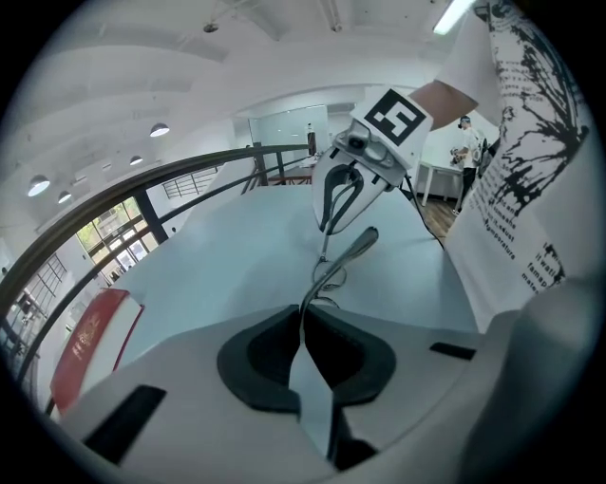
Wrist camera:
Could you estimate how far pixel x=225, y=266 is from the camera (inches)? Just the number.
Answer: 10.7
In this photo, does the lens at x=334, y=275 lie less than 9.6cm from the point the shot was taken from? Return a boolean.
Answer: False
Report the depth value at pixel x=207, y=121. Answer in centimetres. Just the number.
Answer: 303.4
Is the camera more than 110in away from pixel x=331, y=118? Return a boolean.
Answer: True
